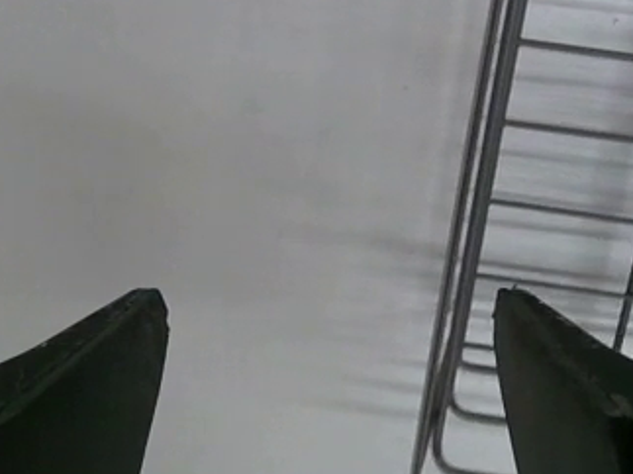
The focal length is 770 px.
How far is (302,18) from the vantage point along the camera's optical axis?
293mm

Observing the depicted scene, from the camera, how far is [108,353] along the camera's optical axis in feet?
0.390

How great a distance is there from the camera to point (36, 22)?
304 mm

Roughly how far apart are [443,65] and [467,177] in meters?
0.046

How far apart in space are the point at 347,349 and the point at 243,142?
0.101 meters

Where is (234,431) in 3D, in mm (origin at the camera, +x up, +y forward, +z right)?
(-89, 354, -37)

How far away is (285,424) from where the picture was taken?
13.80 inches

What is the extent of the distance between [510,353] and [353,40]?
0.191m

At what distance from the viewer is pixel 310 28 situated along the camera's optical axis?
11.58 inches

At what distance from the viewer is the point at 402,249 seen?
1.047ft

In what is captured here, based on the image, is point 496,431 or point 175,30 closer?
point 175,30

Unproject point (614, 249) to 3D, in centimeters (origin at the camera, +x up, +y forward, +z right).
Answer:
(-0.5, 31.0, 12.3)

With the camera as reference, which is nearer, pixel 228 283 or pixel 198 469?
pixel 228 283

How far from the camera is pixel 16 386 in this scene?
0.097 meters

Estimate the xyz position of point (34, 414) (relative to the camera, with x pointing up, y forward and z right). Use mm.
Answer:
(-21, 92, -33)

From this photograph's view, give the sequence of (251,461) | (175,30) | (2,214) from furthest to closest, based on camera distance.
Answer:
1. (251,461)
2. (2,214)
3. (175,30)

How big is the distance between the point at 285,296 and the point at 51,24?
0.473 feet

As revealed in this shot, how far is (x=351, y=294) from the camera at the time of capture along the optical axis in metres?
0.328

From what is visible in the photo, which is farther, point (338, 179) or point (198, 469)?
point (198, 469)

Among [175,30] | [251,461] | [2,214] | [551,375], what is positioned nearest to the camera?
[551,375]

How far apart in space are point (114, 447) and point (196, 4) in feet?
0.700

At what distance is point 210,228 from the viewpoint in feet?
1.062

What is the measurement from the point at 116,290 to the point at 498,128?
0.176 meters
